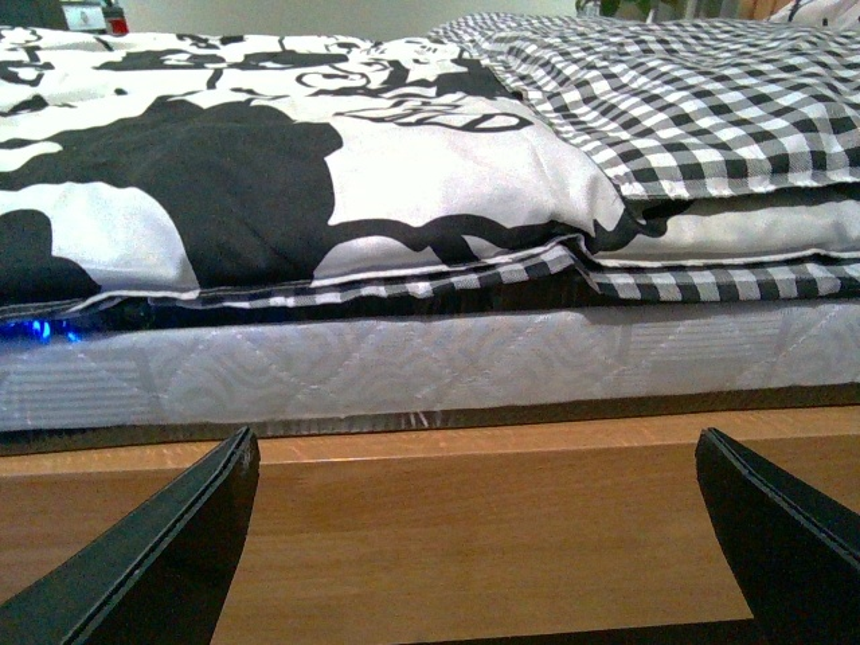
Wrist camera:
How much further along its pointing direction must the tool tip go to reach the level of the mattress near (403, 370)?
[A] 5.7 inches
[B] 2.9 inches
[C] 1.5 inches
[D] 0.8 inches

A

How deep is the checked blanket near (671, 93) relative to the fingertips, in the gripper's pointing direction?
[A] 5.1 inches
[B] 11.0 inches

B

left or right to line up w/ the checked blanket?
[A] right
[B] left

A

Measure how far the checked blanket sits above or below the gripper's centerline in the wrist view.
[A] up 1.2 inches
[B] down 1.2 inches

A

Does reaching the mattress mean moving the hand left or right?
[A] right
[B] left

B

